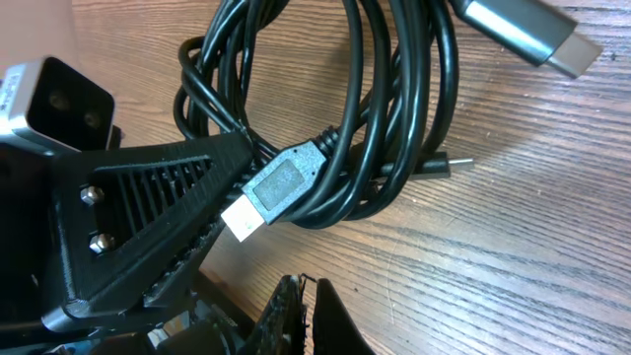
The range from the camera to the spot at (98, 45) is 0.55 m.
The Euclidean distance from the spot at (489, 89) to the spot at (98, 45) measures 0.63 m.
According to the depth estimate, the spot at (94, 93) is 0.17 m from the camera.
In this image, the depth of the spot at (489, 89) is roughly 0.17 m.
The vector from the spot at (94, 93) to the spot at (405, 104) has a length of 0.16 m.
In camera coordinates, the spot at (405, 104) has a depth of 0.10 m.
